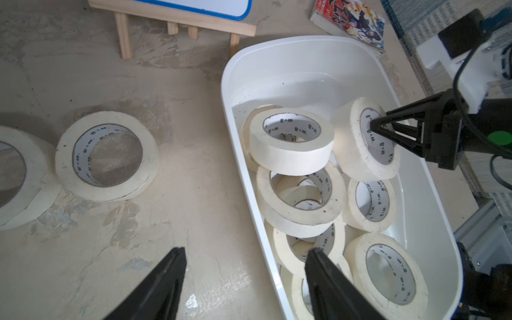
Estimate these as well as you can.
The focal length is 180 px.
Input: Explaining to a person looking back at the camera: is the art tape roll at [102, 123] on their right or left relative to the cream-coloured masking-tape roll at [290, 158]?
[A] right
[B] left
Output: A
Input: If the robot clears objects from right to left in the image, which does it pick first, the cream-coloured masking-tape roll at [290, 158] or the art tape roll at [102, 123]?
[A] the cream-coloured masking-tape roll
[B] the art tape roll
Output: A
Input: Sweeping upward from the bottom border of the picture, would the masking tape roll at [36, 195] be reached after the art tape roll at [102, 123]?
[A] no
[B] yes
Output: A
Input: Stitching this image onto the left end of a panorama, would the masking tape roll at [36, 195] sit nearer the stitch line than the far edge?
[A] no
[B] yes
Output: A
Input: With the camera turning rightward, would whatever is at the centre of the current view leave the shot earlier or later than the masking tape roll at [36, 195]?
[A] later
[B] earlier
Output: A
